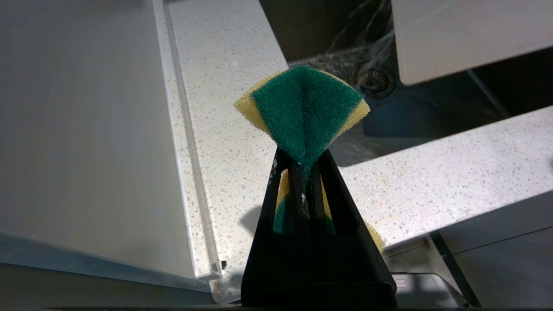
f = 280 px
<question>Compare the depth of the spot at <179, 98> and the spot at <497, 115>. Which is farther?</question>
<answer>spot at <497, 115></answer>
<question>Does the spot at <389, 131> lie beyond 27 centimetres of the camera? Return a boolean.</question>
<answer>True</answer>
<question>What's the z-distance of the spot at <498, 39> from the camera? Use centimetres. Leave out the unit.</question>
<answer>35.4</answer>
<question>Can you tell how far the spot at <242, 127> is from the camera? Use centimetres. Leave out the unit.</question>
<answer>36.9</answer>
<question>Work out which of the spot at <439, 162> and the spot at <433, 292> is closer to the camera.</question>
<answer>spot at <439, 162></answer>
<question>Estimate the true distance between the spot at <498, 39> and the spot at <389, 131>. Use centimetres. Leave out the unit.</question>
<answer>28.8</answer>
